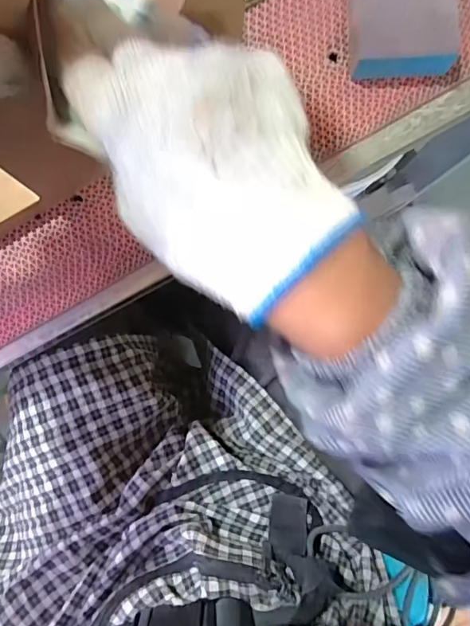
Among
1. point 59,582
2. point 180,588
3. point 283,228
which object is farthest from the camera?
point 59,582

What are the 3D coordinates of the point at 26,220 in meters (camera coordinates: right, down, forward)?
(-0.159, -0.070, 0.350)

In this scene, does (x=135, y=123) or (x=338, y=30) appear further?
(x=338, y=30)

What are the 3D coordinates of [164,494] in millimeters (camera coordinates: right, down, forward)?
(-61, 157, 395)

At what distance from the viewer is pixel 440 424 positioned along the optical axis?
180mm

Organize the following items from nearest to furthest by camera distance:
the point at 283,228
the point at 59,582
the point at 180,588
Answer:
the point at 283,228 → the point at 180,588 → the point at 59,582

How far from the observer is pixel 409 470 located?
0.212 m

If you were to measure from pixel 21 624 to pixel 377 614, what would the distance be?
294mm

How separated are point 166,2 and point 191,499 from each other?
35.5 cm

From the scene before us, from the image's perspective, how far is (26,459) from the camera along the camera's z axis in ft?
1.328

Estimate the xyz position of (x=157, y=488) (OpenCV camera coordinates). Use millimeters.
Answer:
(-69, 154, 401)

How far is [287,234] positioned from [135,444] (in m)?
0.320

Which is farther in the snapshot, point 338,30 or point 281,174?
point 338,30

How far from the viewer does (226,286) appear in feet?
0.612

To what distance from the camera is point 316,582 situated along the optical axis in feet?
1.097

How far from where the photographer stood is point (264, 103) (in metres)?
0.184

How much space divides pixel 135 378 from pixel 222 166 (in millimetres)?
285

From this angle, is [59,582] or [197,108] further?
[59,582]

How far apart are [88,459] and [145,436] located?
0.062m

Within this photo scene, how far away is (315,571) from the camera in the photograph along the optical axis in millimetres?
338

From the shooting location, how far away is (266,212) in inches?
6.86

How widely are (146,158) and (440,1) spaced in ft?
0.929

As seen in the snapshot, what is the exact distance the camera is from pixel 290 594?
13.29 inches
